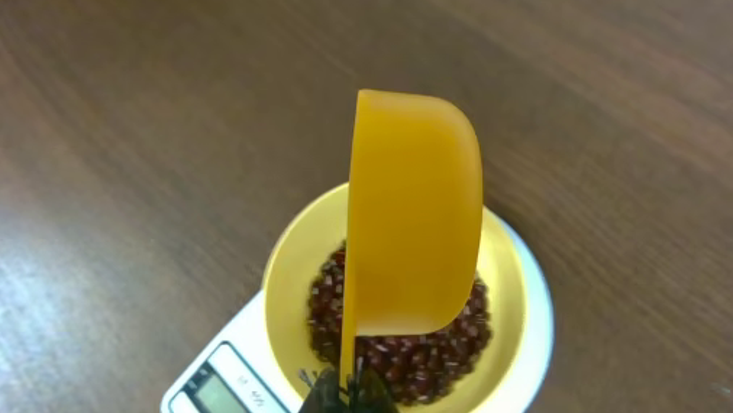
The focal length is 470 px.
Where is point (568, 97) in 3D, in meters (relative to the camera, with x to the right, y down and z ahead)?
(0.139, -0.075, 0.328)

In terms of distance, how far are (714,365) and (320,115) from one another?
0.289 meters

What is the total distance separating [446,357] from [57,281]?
28.9 cm

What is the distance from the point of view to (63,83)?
409 millimetres

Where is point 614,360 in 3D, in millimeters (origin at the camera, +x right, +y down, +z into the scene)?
(140, 87, 264)

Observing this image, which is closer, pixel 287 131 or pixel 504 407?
pixel 504 407

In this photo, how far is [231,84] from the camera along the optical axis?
37.8cm

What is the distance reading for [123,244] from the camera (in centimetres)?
34.0

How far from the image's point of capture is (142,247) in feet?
1.104

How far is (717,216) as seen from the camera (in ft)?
0.932

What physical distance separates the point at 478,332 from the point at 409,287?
0.475 feet

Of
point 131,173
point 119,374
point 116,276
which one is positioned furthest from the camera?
point 131,173

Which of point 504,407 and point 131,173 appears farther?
point 131,173

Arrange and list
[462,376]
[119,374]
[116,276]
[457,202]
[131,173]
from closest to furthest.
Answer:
[457,202] → [462,376] → [119,374] → [116,276] → [131,173]

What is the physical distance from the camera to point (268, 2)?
40.4 cm

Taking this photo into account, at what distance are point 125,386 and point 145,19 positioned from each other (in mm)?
313

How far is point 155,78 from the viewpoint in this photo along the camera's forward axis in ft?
1.290

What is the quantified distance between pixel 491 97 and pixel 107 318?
31.1 cm

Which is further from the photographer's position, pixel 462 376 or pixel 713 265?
pixel 713 265

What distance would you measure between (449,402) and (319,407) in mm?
160

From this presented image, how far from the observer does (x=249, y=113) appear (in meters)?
0.365

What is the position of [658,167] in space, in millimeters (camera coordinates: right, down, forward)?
(184, -25, 301)

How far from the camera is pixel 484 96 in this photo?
0.338m
